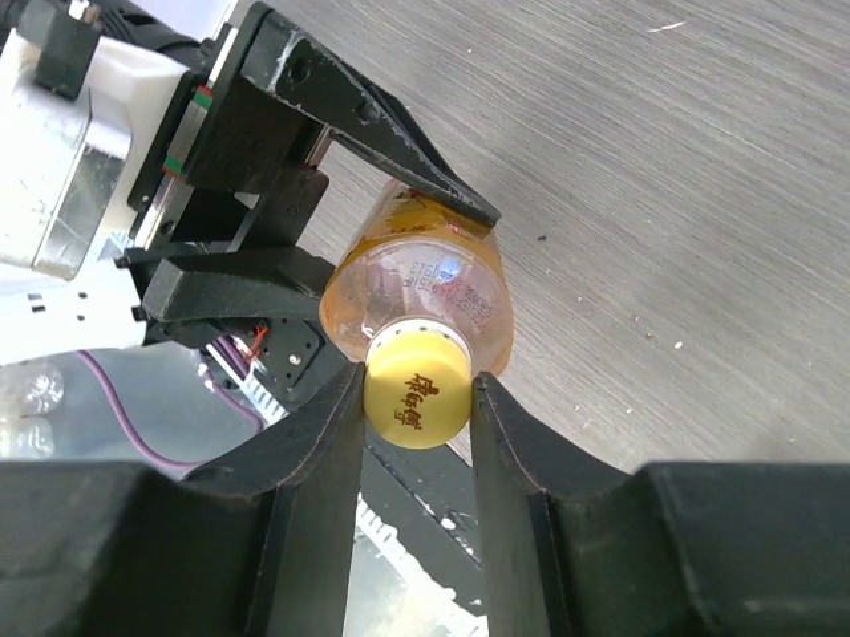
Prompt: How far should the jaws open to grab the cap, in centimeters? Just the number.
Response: 2.7

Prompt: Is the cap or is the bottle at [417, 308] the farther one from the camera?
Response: bottle

